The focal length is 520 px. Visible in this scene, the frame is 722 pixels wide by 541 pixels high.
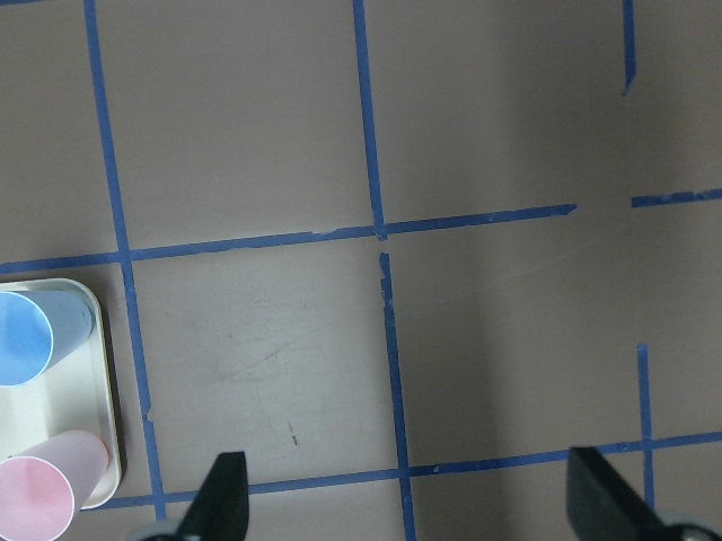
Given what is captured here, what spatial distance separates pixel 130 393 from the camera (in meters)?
0.501

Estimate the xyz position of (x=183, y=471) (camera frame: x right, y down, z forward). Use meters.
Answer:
(-0.176, 0.194, 0.509)

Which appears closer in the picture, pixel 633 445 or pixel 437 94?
pixel 437 94

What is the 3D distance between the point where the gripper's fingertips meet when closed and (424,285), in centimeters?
34.1

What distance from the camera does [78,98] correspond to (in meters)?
0.474

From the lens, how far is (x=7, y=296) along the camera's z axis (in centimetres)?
42.5

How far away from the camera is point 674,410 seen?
511mm

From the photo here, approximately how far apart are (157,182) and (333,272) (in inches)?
7.17

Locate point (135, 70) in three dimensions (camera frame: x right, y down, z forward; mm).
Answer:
(-206, -183, 472)

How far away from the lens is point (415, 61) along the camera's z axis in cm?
47.5

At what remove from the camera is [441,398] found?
0.506 meters

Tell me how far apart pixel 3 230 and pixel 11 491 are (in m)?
0.233

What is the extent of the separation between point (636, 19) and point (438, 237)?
0.877ft

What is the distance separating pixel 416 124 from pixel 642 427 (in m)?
0.367

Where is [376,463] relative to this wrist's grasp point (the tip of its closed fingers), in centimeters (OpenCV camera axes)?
(-0.1, 12.9, 35.1)

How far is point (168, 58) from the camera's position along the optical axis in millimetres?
472

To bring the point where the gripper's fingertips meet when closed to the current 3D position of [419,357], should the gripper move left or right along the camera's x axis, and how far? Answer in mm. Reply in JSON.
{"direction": "right", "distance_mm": 40}

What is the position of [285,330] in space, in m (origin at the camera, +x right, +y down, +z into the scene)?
(-0.074, 0.055, 0.497)

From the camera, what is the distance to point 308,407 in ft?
1.656

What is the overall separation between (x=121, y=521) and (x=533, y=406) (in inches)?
16.47

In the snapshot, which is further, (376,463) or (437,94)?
(376,463)

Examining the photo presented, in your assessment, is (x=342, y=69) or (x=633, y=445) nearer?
(x=342, y=69)

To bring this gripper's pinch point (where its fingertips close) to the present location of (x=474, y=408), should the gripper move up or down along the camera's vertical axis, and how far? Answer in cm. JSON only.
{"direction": "down", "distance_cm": 7.5}

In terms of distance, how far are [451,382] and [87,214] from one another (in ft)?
1.237

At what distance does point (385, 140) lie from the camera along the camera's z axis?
0.482 metres
